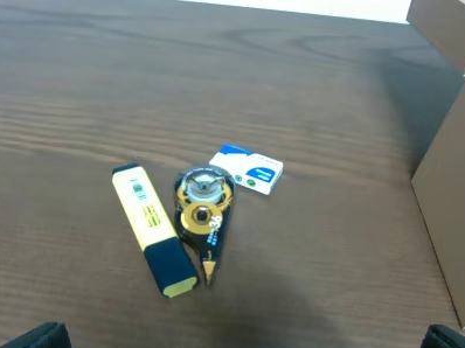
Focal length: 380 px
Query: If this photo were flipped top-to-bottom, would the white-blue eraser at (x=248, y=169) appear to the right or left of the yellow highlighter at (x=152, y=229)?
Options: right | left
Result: right
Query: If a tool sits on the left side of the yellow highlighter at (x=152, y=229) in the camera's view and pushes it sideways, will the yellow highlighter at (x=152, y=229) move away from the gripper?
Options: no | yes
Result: no
